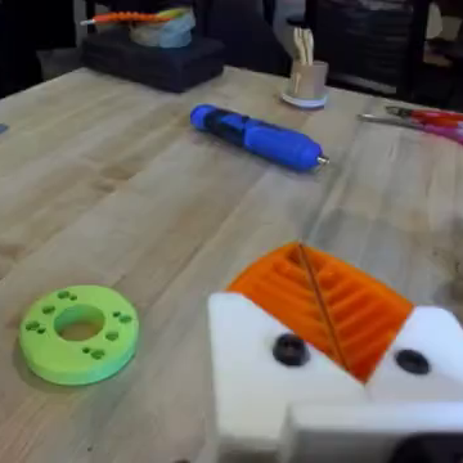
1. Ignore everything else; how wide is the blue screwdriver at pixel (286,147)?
0.042 m
